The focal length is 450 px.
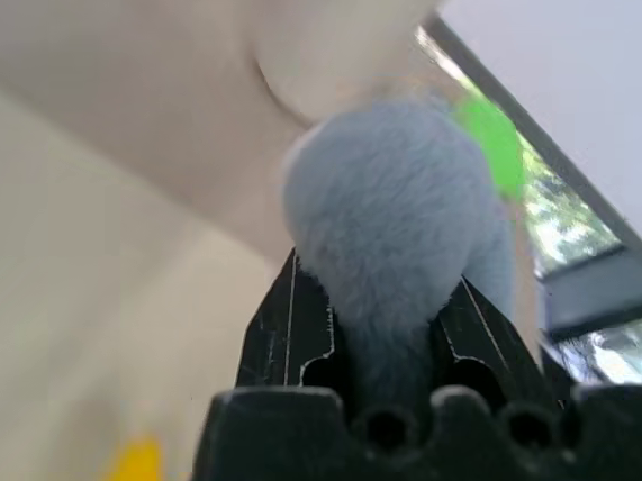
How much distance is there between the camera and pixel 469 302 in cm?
7.0

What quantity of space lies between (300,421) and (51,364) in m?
0.119

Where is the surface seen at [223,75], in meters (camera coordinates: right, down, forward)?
(-0.060, -0.100, 0.270)

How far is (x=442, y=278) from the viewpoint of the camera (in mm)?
69

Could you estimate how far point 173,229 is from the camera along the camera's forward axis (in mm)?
197

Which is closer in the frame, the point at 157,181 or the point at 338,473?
the point at 338,473

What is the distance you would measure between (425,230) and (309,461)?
3.6cm

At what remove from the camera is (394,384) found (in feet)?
0.215

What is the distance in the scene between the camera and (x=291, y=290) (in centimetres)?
7.1

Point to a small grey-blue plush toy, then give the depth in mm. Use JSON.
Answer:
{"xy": [391, 215], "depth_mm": 68}

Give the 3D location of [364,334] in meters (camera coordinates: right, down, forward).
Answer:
(0.007, 0.014, 0.068)

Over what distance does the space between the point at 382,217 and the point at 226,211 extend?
0.536ft

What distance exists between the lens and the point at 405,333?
67 mm

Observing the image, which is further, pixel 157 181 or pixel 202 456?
pixel 157 181

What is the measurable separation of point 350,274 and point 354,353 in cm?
1.2

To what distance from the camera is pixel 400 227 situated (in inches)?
2.65

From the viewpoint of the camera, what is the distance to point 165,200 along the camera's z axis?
202 mm
